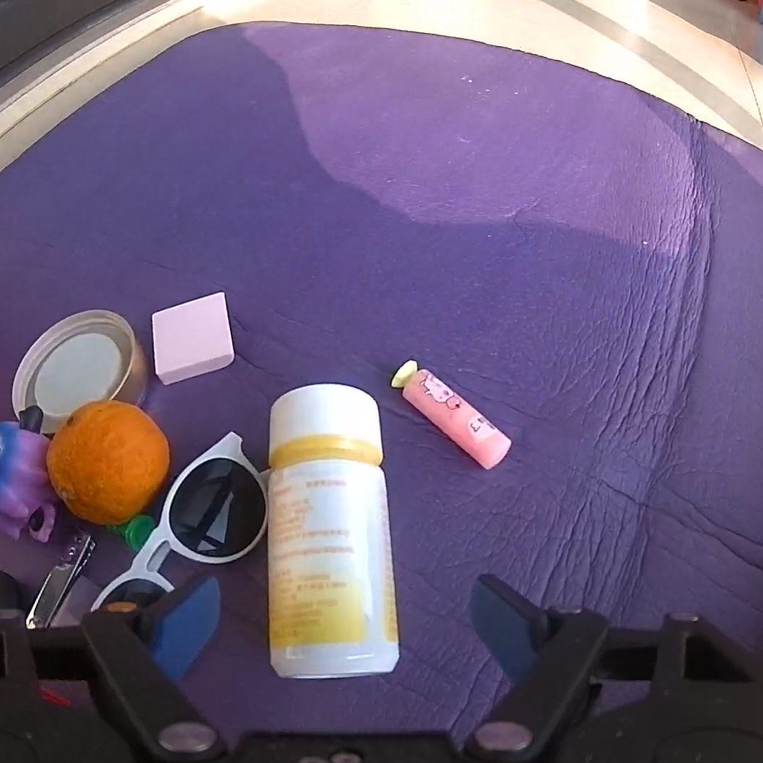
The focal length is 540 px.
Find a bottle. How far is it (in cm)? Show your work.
Pixel: (329, 531)
Edge pixels: (268, 534), (388, 526)
Span in the image = √((388 - 268)² + (534 - 526)²) = 120 px
Physical span ≈ 4.3 cm
Distance = focal length · physical span / span in the image = 540 · 4.3 / 120 = 19.4 cm
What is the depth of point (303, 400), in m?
0.204
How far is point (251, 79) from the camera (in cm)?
41.8
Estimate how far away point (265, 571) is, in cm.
21.8
